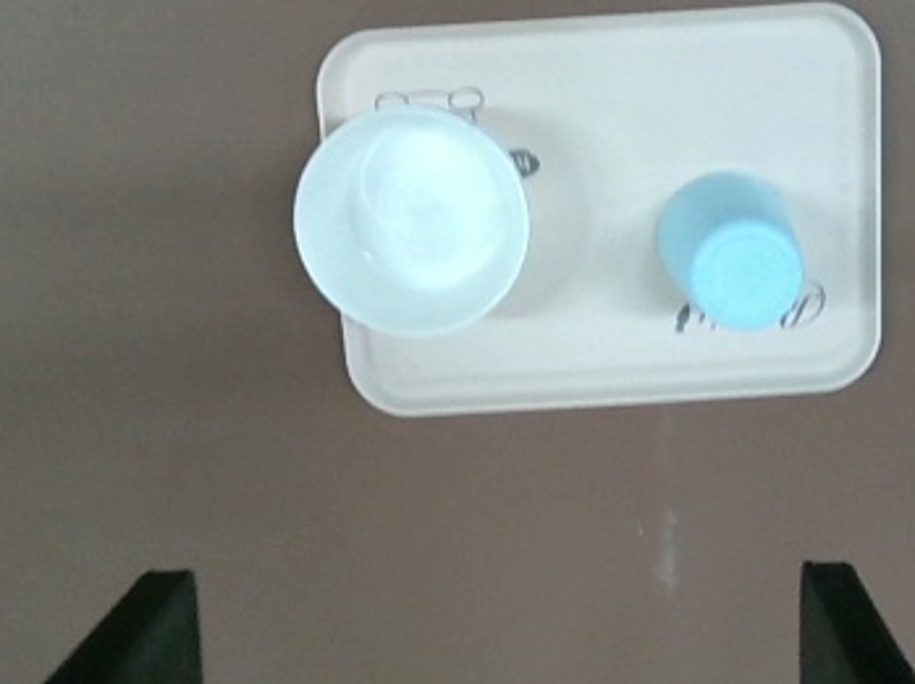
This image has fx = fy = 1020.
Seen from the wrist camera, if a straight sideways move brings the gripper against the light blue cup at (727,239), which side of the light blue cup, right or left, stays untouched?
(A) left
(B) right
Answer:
B
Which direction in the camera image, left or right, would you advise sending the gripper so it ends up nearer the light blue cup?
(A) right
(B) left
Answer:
A
